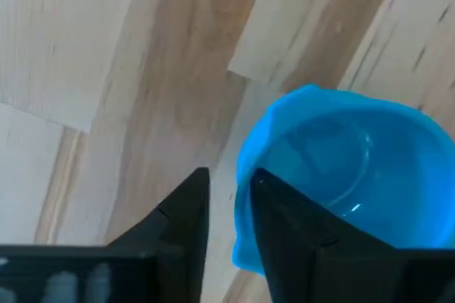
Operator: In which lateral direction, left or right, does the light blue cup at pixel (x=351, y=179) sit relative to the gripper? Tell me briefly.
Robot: The answer is right.
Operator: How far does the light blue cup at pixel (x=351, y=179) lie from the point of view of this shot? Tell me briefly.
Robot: Estimated at 13.8 cm.
